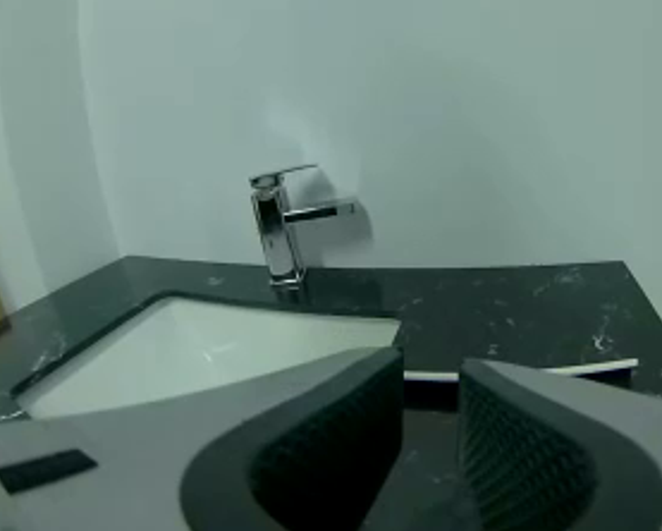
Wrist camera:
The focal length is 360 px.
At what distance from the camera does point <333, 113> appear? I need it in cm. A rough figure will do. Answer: 50 cm
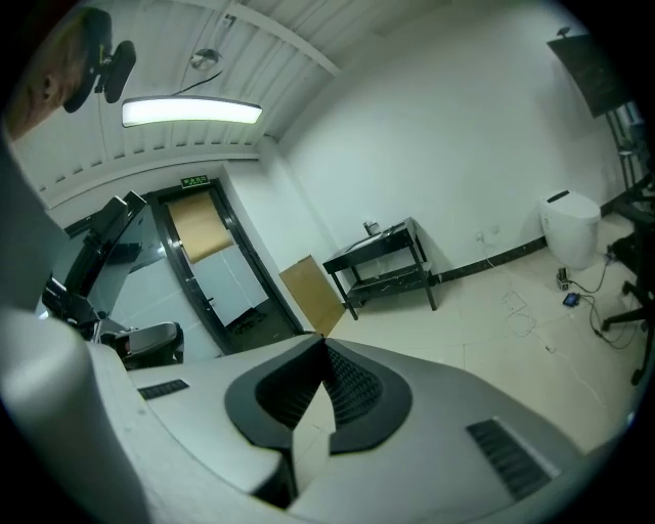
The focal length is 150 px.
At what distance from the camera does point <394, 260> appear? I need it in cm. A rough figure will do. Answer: 169 cm
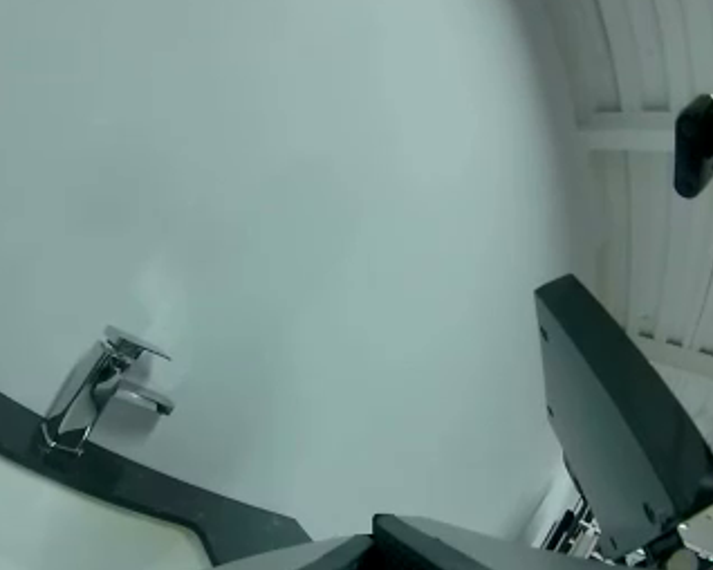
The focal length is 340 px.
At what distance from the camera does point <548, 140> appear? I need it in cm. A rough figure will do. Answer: 119 cm
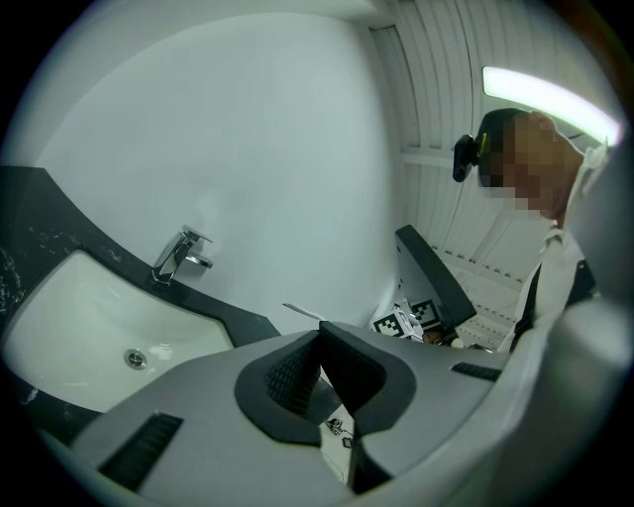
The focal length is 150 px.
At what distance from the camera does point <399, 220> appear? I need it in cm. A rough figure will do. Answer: 188 cm
